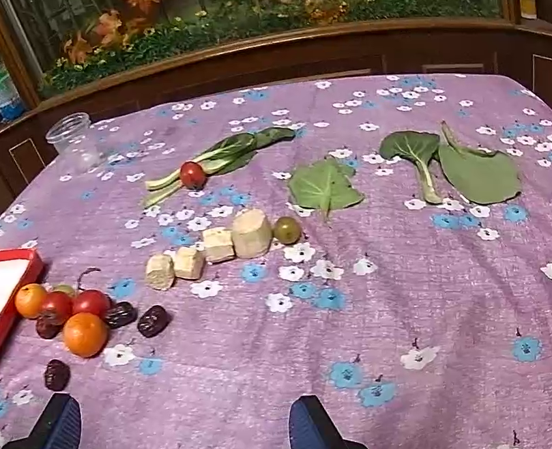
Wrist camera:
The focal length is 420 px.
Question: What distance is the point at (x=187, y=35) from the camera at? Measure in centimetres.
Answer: approx. 134.9 cm

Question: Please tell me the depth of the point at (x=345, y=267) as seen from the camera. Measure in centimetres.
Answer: approx. 34.1 cm

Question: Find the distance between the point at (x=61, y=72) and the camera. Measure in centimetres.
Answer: approx. 140.8 cm

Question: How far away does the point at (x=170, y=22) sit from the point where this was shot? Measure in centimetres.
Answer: approx. 135.0 cm

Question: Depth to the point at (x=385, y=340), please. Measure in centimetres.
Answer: approx. 27.5 cm

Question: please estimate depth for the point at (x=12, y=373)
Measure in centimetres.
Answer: approx. 29.9 cm

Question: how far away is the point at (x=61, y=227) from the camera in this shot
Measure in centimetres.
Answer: approx. 49.9 cm

